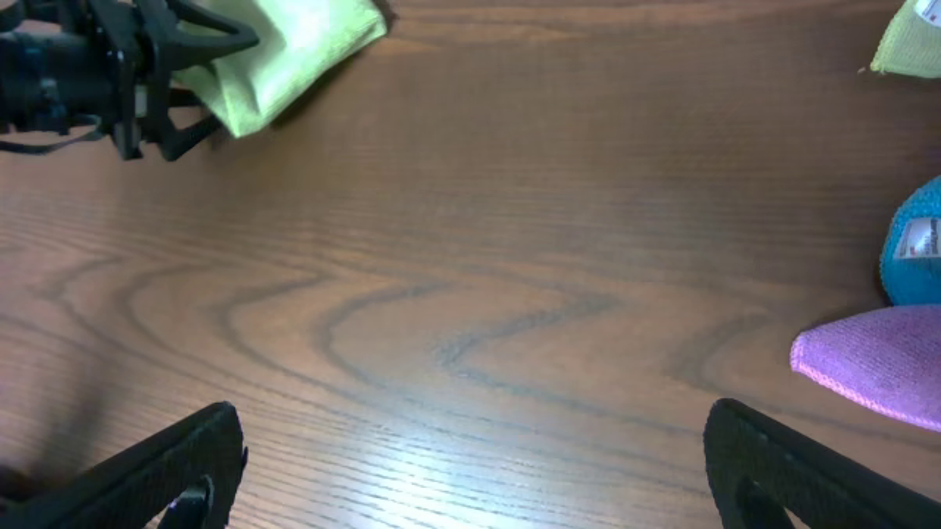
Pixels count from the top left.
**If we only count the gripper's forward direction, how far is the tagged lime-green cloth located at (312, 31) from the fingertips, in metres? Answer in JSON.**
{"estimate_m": 0.327}

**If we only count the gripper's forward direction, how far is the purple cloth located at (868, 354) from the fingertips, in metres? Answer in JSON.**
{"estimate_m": 0.111}

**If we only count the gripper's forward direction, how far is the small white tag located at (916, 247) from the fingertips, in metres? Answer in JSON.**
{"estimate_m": 0.142}

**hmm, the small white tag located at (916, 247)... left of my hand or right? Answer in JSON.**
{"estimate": "right"}

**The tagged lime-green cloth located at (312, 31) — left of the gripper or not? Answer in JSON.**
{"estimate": true}

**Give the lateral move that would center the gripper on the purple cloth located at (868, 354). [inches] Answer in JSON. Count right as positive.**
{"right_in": 7.3}

